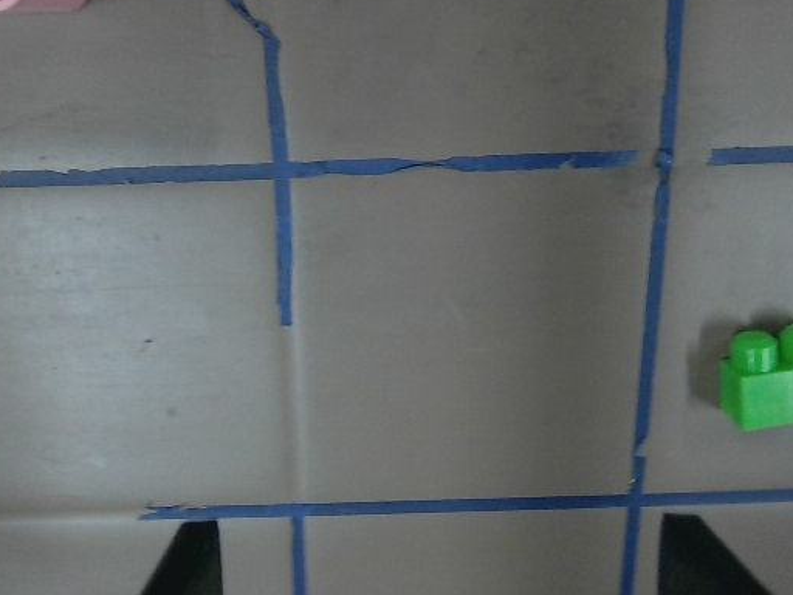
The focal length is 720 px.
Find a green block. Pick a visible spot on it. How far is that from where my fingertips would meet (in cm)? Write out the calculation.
Where the fingertips would meet: at (437, 538), depth ≈ 16.0 cm
Green block: at (779, 381), depth ≈ 45.2 cm
Forward = object depth − fingertip depth = 45.2 − 16.0 = 29.2 cm
Right of the fingertips ≈ 23.7 cm
Down from the fingertips ≈ 1.1 cm
Straight-line distance = √(forward² + right² + down²) = √(29.2² + 23.7² + 1.1²) = 37.6 cm
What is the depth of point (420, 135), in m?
0.441
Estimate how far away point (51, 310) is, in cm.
46.8
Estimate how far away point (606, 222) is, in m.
0.457
